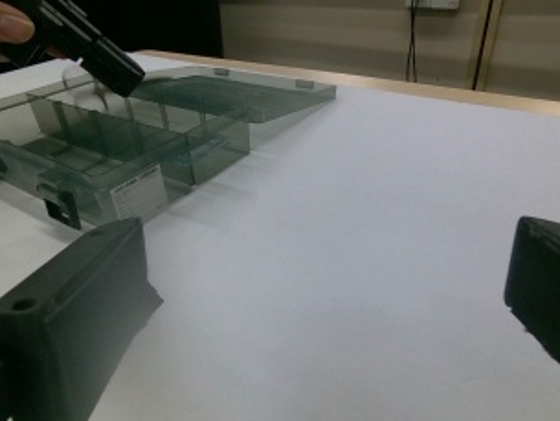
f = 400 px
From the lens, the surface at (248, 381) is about 15 cm away.
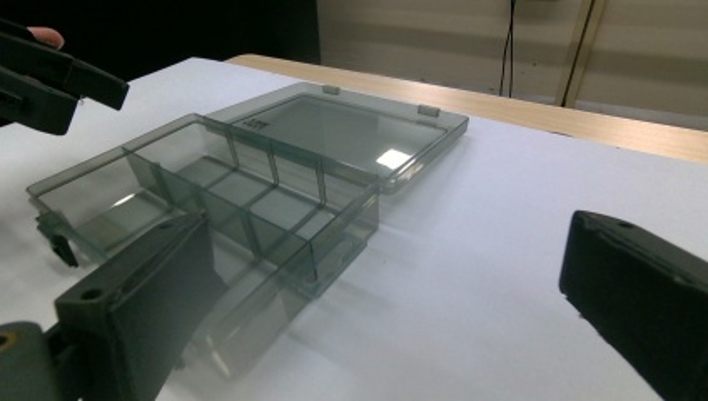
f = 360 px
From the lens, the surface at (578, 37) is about 122 cm away.
